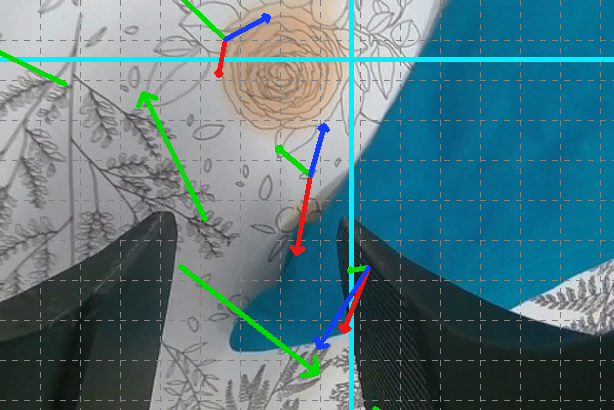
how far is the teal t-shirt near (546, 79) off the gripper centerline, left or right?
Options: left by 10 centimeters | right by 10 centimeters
right by 10 centimeters
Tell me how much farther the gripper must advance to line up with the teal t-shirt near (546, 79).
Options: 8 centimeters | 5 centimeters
5 centimeters
